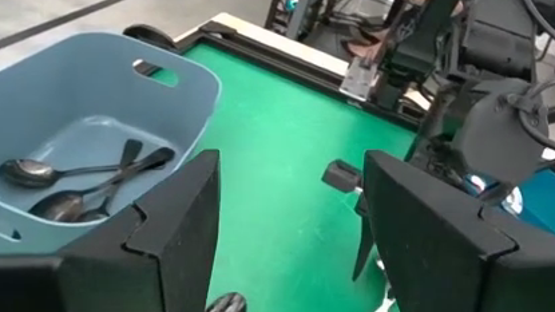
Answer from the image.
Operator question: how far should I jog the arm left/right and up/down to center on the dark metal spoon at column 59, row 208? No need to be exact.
left: 19 cm; down: 18 cm
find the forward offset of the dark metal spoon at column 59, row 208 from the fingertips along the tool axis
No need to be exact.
25 cm
